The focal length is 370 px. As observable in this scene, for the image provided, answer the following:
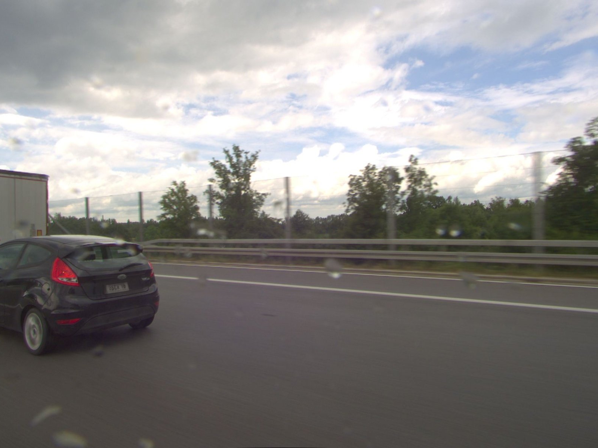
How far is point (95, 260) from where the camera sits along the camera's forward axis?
15.3ft

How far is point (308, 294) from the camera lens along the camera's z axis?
29.0 ft

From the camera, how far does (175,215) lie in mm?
39955

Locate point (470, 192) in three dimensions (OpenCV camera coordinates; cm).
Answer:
(631, -112, 1393)

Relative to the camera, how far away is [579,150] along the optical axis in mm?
24735

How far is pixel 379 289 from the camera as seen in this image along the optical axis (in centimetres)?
964

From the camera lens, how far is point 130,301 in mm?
3745

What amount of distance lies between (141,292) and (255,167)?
3828cm

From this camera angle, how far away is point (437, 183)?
45.9 metres

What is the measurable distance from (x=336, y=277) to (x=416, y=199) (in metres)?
36.1

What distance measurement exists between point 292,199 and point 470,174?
7.63 m

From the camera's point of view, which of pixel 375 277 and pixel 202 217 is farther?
pixel 202 217

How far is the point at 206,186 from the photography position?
20358 millimetres

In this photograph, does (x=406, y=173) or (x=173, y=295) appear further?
(x=406, y=173)

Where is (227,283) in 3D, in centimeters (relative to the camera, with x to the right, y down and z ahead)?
(-215, 169, 1078)

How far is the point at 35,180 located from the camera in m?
14.3

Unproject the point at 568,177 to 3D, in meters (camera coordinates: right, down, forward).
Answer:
(17.67, -2.90, 25.22)

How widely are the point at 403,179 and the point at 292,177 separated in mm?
29724

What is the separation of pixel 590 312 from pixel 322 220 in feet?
35.8

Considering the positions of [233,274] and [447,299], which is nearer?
[447,299]

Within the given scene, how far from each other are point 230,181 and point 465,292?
34153mm

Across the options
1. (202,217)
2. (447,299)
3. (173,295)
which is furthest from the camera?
(202,217)

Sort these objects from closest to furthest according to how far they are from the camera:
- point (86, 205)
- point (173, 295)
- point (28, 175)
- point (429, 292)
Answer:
point (173, 295) → point (429, 292) → point (28, 175) → point (86, 205)
